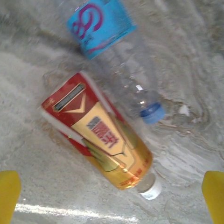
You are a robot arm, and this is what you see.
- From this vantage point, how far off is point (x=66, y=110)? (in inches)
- 7.0 inches
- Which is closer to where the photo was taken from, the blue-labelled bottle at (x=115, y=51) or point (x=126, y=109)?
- the blue-labelled bottle at (x=115, y=51)
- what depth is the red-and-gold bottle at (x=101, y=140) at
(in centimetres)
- 19.0 centimetres
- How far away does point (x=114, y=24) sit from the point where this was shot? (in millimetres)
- 192 millimetres
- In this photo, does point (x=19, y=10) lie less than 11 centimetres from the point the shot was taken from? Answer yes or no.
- no
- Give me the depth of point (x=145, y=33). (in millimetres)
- 286 millimetres
